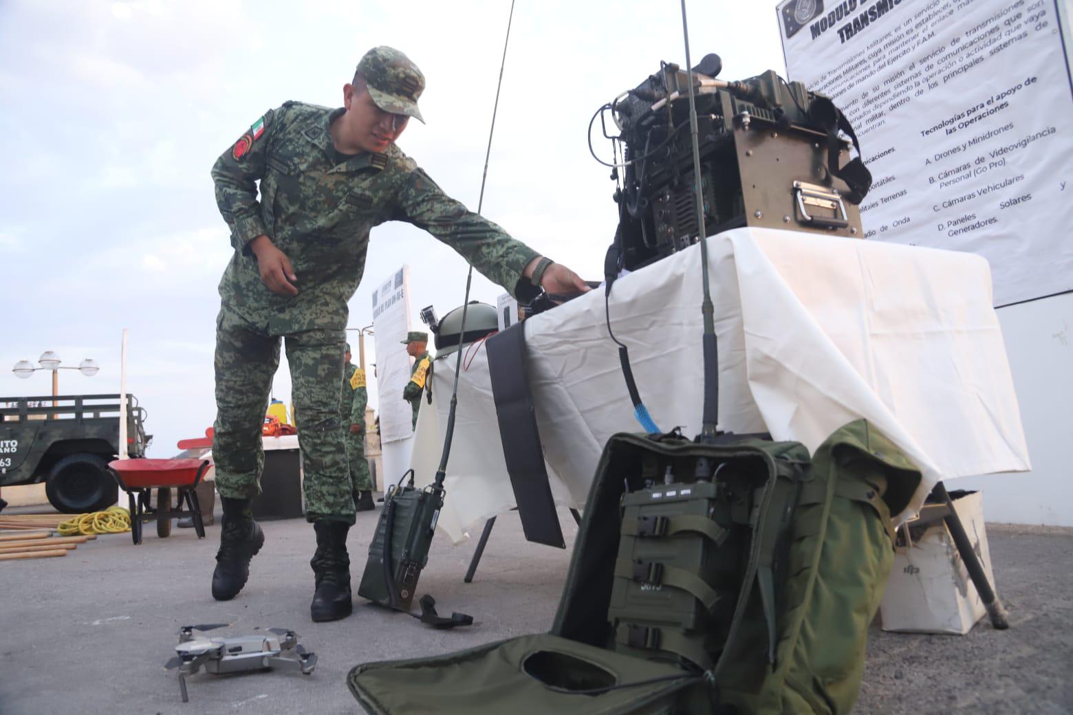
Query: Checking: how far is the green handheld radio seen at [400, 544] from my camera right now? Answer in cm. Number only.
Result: 228.8
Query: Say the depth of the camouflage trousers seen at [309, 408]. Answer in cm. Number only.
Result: 250.8
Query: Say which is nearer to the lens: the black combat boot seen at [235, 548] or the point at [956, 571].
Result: point at [956, 571]
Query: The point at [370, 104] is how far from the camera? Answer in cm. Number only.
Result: 242.9
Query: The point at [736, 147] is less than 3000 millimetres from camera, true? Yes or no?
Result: Yes
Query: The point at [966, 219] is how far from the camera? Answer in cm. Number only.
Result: 334.9
